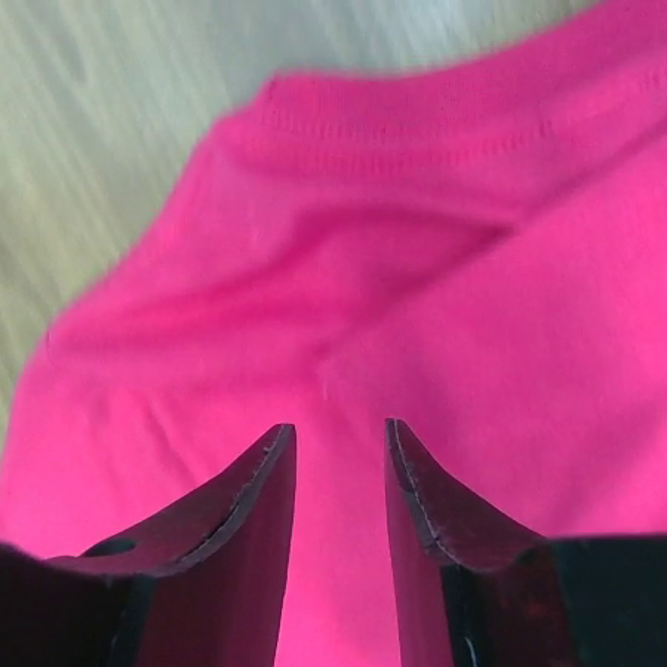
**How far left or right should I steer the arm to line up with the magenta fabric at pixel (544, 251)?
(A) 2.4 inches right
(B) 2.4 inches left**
A

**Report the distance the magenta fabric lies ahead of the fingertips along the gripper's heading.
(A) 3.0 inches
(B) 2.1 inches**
B

